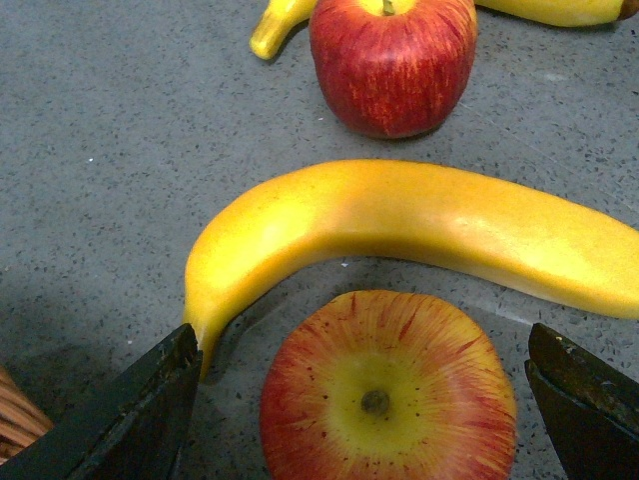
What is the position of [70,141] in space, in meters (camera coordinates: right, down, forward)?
(-0.148, -0.062, 0.235)

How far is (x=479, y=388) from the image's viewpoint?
3.68 inches

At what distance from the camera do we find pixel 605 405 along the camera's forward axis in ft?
0.247

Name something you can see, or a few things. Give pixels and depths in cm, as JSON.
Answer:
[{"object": "red apple", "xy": [387, 400], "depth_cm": 9.6}]

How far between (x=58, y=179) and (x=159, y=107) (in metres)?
0.070

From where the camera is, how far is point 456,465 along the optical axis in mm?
87

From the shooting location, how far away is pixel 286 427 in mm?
98

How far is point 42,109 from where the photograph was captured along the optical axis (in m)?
0.251

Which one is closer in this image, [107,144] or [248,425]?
[248,425]

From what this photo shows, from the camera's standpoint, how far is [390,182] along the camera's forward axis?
0.151 m

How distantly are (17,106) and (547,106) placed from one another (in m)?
0.315

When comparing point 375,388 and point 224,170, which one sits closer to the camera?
point 375,388

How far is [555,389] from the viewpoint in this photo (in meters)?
0.088

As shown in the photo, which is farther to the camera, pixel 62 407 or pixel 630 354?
pixel 62 407

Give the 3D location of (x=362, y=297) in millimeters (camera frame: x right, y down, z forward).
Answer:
(12, 14, 111)

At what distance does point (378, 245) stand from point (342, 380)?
0.224ft

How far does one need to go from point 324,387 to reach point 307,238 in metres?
0.069

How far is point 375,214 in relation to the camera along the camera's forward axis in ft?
0.497
